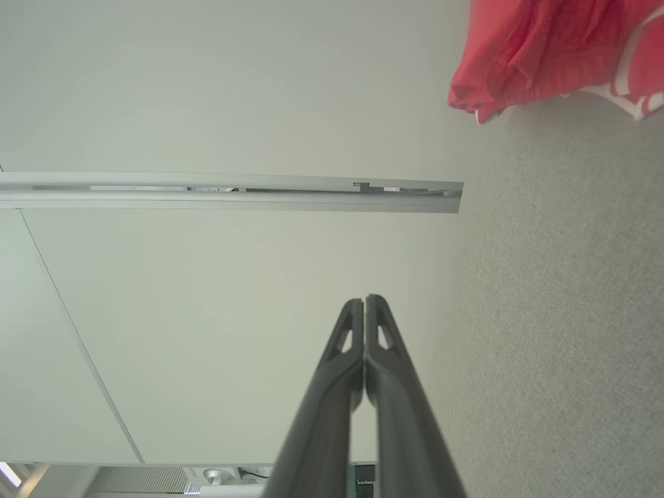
Q: how far away is the surface at (73, 146) from the camera in this shot
Answer in centimetres. Number only.
A: 77.4
Q: how far away is the surface at (502, 407) from the camera in this shot
Answer in centimetres. Number only.
A: 28.4
Q: how far away is the surface at (571, 288) from the camera in this shot
Answer in centimetres. Number only.
A: 20.5
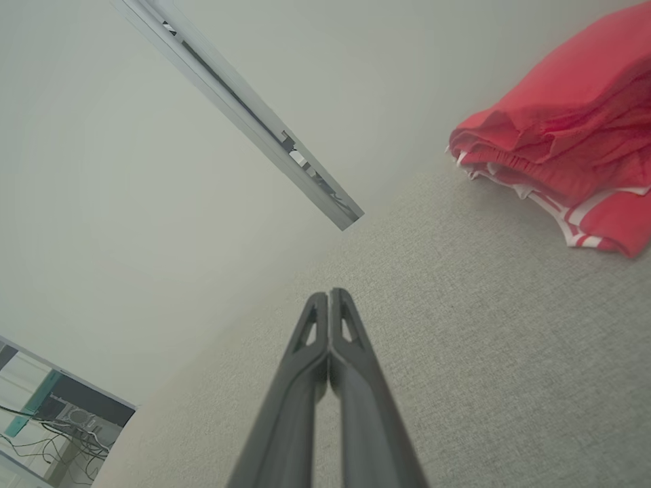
Q: how far away is the surface at (540, 297) from the camera in this shot
Answer in centimetres. Number only.
A: 19.3
Q: how far away is the surface at (435, 34) from the camera in this shot
Answer in centimetres. Number only.
A: 63.3
Q: how far away is the surface at (512, 362) from the camera in this shot
Answer in centimetres. Number only.
A: 17.9
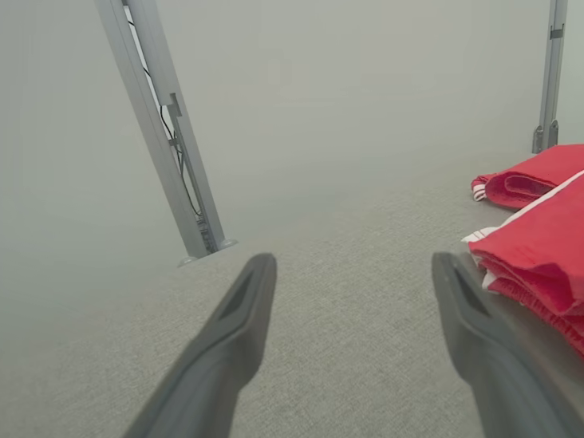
Q: how far away is the surface at (203, 397) from the camera in this shot
Answer in centimetres. Number only.
A: 6.7
Q: how far away is the surface at (321, 324) from the camera in this shot
Answer in centimetres. Number only.
A: 26.6
Q: how far away is the surface at (443, 380) from the camera in this shot
Answer in centimetres. Number only.
A: 20.0
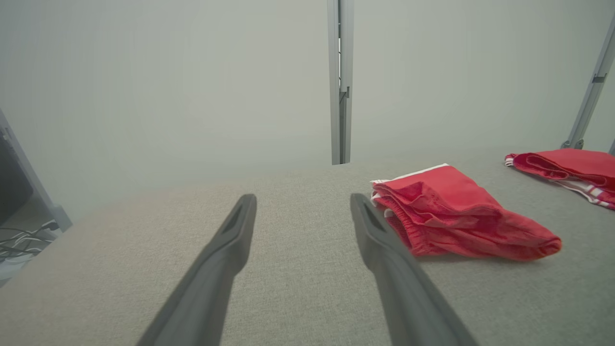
Q: how far away is the surface at (119, 54) from the camera in this shot
Answer in centimetres. Number only.
A: 61.7
Q: how far away is the surface at (329, 124) from the camera in this shot
Answer in centimetres. Number only.
A: 79.3
Q: how far away is the surface at (383, 163) from the camera in this shot
Answer in centimetres. Number only.
A: 50.2
